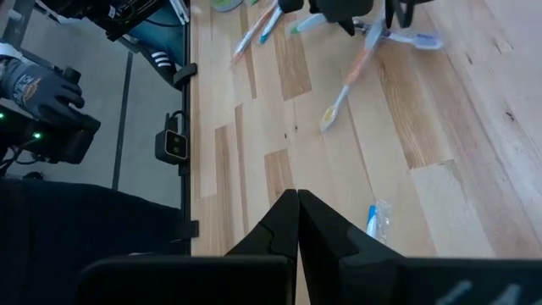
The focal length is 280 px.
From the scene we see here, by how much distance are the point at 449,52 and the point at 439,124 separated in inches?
3.60

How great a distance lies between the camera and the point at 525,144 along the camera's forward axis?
25.9 cm

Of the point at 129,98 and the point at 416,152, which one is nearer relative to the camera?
the point at 416,152

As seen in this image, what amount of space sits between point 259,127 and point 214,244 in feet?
0.605

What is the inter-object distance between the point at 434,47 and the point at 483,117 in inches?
4.08

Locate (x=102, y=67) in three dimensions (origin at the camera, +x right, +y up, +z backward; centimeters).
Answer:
(-171.7, 88.3, -278.8)

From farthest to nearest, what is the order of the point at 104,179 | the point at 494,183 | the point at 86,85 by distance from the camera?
the point at 86,85, the point at 104,179, the point at 494,183

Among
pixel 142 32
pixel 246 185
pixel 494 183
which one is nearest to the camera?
pixel 494 183

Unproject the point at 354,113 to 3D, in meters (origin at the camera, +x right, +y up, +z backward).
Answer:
(0.107, 0.052, -0.353)

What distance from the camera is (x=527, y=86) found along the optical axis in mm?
272

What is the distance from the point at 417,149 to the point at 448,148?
0.097 feet

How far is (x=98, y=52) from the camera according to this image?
2.939m

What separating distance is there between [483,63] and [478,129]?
0.076m

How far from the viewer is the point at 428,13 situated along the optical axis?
1.128 ft

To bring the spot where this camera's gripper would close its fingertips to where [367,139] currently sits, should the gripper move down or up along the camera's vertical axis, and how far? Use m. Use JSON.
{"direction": "up", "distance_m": 0.036}

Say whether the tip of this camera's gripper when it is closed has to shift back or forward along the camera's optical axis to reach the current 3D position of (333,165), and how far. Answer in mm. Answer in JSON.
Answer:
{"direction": "forward", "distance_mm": 237}

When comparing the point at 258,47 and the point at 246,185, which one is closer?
the point at 246,185

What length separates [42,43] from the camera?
11.874 ft

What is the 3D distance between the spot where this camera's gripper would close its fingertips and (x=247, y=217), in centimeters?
28.7

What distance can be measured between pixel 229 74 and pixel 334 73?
0.641 ft

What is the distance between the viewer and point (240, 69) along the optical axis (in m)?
0.480

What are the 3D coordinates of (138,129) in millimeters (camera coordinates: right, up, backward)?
(-1049, 195, -2170)

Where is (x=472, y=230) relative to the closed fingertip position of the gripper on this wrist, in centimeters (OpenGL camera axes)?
(18.1, -5.4, -15.0)

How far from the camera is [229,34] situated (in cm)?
52.3

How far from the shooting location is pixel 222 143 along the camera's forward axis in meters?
0.449

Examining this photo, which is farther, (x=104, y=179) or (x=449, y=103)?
(x=104, y=179)

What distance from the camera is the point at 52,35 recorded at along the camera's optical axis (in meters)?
3.717
